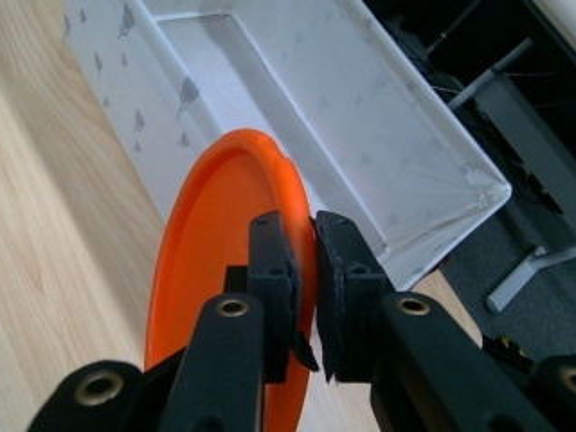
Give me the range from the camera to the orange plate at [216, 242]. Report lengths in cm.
20.7 cm

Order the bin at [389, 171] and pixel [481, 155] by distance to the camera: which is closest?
pixel [481, 155]

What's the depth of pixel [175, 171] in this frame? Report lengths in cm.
35.8 cm

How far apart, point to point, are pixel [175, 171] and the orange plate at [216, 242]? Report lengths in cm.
17.3 cm

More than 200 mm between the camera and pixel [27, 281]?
yep

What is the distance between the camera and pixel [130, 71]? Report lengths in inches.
13.9 in

